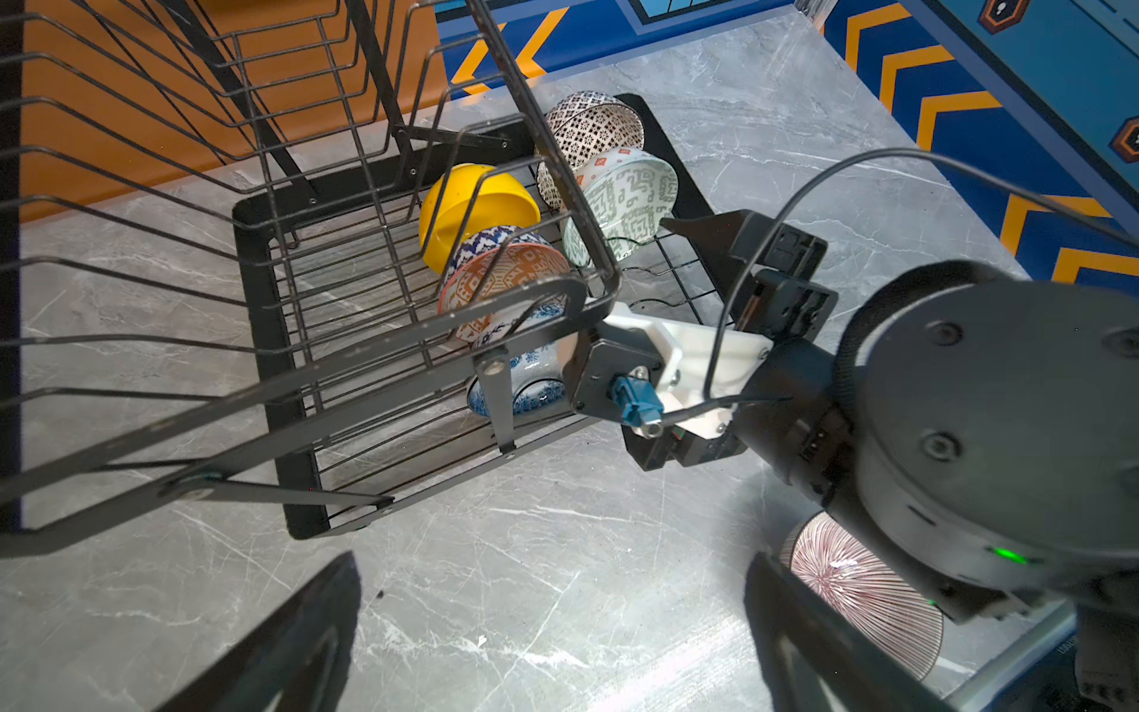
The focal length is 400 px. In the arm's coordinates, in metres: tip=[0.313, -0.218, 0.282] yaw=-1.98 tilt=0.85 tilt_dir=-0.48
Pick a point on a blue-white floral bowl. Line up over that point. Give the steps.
Blue-white floral bowl: at (535, 369)
Spot straight below the gripper: (528, 536)
Gap right in the image ≈ 0.004 m
Gap up in the image ≈ 0.136 m
Image right, in the arm's axes = (cos(yaw), sin(yaw)) = (cos(-1.98), sin(-1.98)) = (-0.398, -0.917)
Image up, in the arm's axes = (-sin(yaw), cos(yaw)) = (0.917, -0.398)
Move = gap right · image right + gap up · image up = 0.004 · (-0.398, -0.917) + 0.136 · (0.917, -0.398) = (0.123, -0.058) m
Target = tip + move = (0.313, -0.218) + (0.123, -0.058) = (0.436, -0.276) m
Distance to move = √(0.123² + (-0.058)²) = 0.136 m
Lined up before moving (within 0.02 m)? 0.136 ≥ 0.02, so no
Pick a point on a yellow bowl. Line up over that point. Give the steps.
Yellow bowl: at (504, 206)
Spot straight below the gripper: (528, 536)
Gap right in the image ≈ -0.026 m
Gap up in the image ≈ 0.244 m
Image right, in the arm's axes = (cos(yaw), sin(yaw)) = (cos(-1.98), sin(-1.98)) = (-0.398, -0.917)
Image up, in the arm's axes = (-sin(yaw), cos(yaw)) = (0.917, -0.398)
Move = gap right · image right + gap up · image up = -0.026 · (-0.398, -0.917) + 0.244 · (0.917, -0.398) = (0.234, -0.073) m
Target = tip + move = (0.313, -0.218) + (0.234, -0.073) = (0.547, -0.291) m
Distance to move = √(0.234² + (-0.073)²) = 0.245 m
Lined up before moving (within 0.02 m)? 0.245 ≥ 0.02, so no
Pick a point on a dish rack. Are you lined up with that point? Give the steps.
Dish rack: at (322, 206)
Spot straight below the gripper: (528, 536)
Gap right in the image ≈ -0.203 m
Gap up in the image ≈ 0.278 m
Image right, in the arm's axes = (cos(yaw), sin(yaw)) = (cos(-1.98), sin(-1.98)) = (-0.398, -0.917)
Image up, in the arm's axes = (-sin(yaw), cos(yaw)) = (0.917, -0.398)
Move = gap right · image right + gap up · image up = -0.203 · (-0.398, -0.917) + 0.278 · (0.917, -0.398) = (0.336, 0.076) m
Target = tip + move = (0.313, -0.218) + (0.336, 0.076) = (0.649, -0.142) m
Distance to move = √(0.336² + 0.076²) = 0.344 m
Lined up (within 0.02 m)? 0.344 ≥ 0.02, so no
